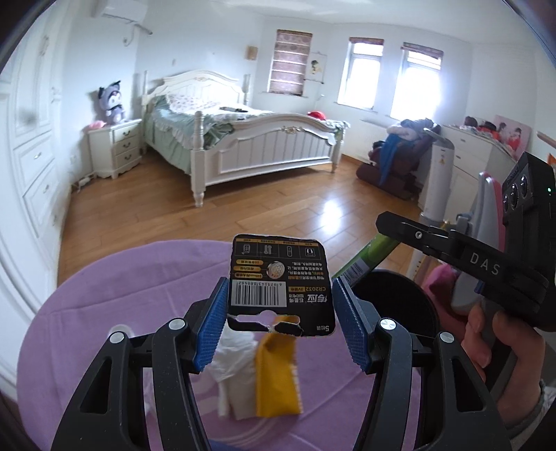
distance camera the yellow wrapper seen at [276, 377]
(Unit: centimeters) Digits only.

17.1

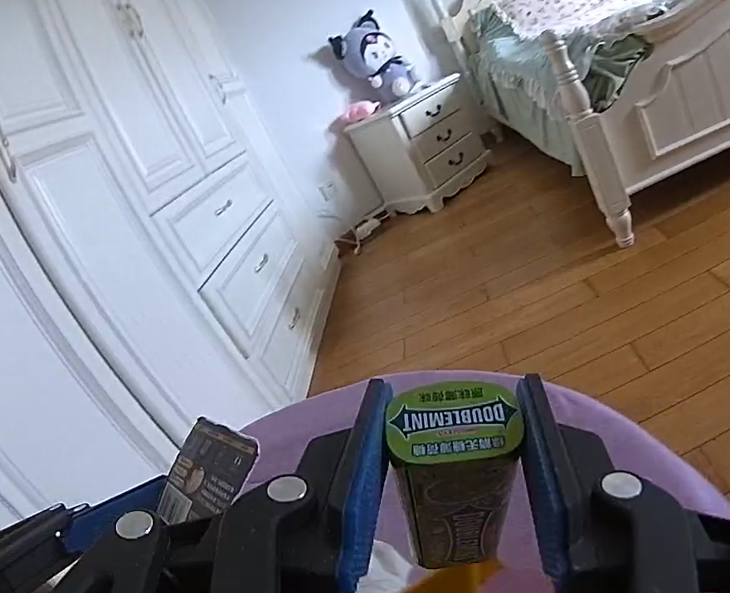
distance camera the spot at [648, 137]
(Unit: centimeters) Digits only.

131.6

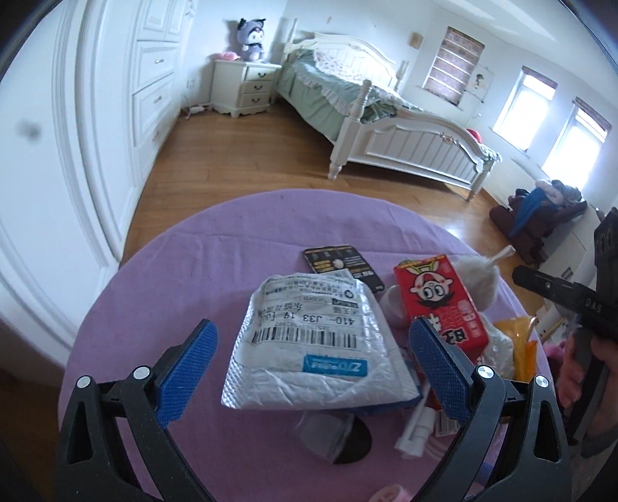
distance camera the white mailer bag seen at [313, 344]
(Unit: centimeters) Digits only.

13.0

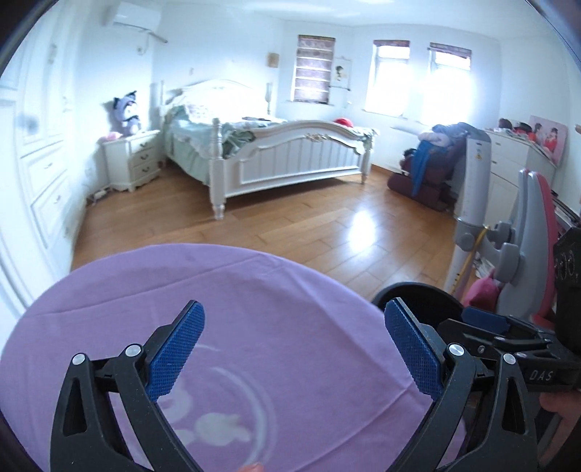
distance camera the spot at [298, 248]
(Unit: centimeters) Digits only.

132.0

